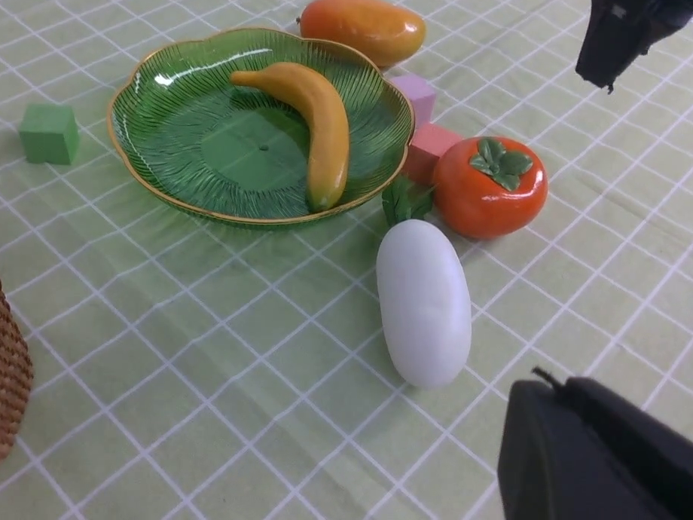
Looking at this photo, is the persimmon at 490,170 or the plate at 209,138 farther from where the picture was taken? The plate
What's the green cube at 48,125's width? 4.8 cm
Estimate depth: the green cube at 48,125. 56.2 cm
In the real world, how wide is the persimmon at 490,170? 8.1 cm
